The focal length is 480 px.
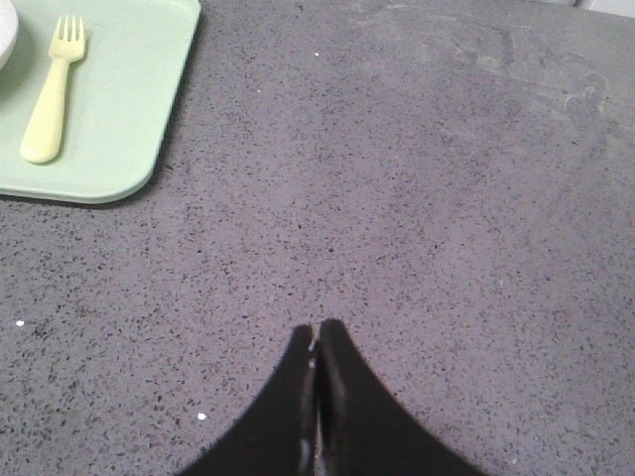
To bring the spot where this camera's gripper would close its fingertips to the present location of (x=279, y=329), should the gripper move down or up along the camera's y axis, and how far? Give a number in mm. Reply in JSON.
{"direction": "down", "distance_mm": 24}

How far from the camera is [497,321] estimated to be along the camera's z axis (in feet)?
0.959

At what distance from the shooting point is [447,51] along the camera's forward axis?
48.3 cm

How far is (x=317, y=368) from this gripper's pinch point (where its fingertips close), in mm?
26

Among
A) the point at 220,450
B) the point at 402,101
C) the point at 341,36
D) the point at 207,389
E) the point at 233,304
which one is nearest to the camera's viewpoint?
the point at 220,450

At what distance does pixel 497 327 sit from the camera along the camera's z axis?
290 millimetres

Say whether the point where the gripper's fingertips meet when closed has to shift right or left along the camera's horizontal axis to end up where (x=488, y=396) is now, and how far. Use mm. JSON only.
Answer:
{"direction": "right", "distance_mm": 89}

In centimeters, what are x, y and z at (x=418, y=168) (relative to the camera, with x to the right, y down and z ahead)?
(7.4, -4.5, 36.8)

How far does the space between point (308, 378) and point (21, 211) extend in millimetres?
271

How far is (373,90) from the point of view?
422mm

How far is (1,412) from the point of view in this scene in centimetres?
22.2

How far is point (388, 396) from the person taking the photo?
8.3 cm

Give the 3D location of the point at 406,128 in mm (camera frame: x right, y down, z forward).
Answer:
(70, -81, 397)

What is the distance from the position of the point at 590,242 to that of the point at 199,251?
26.9 cm

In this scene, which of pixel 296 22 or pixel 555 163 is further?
pixel 296 22

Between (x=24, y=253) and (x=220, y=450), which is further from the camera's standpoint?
(x=24, y=253)

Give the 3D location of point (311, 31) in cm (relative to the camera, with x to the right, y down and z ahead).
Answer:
(-0.9, -18.8, 46.7)

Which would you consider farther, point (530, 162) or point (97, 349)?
point (530, 162)

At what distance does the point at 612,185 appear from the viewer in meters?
0.390

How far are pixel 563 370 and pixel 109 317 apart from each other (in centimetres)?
25.2

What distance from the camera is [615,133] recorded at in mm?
437

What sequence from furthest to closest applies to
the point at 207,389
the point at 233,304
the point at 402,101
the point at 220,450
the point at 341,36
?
the point at 341,36 > the point at 402,101 > the point at 233,304 > the point at 207,389 > the point at 220,450

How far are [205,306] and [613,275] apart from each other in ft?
0.878

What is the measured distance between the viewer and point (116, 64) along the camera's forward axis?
0.387m

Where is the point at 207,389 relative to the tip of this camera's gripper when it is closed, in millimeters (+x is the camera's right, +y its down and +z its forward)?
(-57, 48, 125)

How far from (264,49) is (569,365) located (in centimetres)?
34.4

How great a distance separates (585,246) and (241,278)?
9.43 inches
